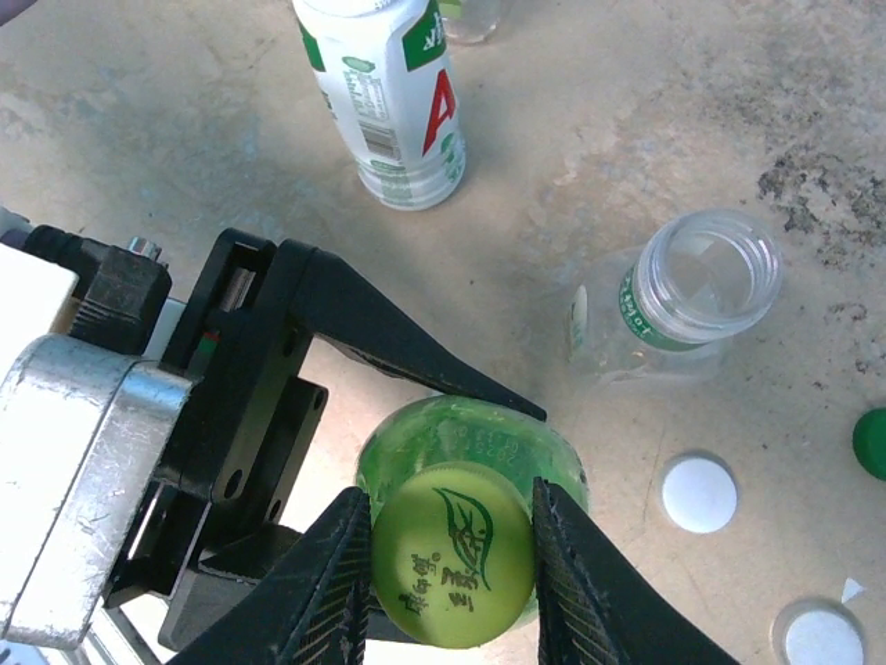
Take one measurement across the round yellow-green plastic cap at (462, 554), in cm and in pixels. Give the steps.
True size ≈ 2.7 cm
Edges: (373, 554), (533, 554)
Size in pixels = 533 − 373 = 160 px
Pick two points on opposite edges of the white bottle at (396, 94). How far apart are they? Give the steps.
True size ≈ 5.6 cm
Edges: (331, 111), (452, 81)
Size in pixels = √((452 − 331)² + (111 − 81)²) = 125 px
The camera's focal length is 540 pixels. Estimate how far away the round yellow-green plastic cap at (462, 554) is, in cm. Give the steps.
Distance from the camera = focal length × true size / size in pixels = 540 × 2.7 / 160 = 9.1 cm
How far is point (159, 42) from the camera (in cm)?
38.2
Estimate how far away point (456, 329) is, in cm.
32.6
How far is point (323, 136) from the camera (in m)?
0.36
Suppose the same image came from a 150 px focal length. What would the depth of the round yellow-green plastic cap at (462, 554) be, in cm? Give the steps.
Distance from the camera = focal length × true size / size in pixels = 150 × 2.7 / 160 = 2.5 cm
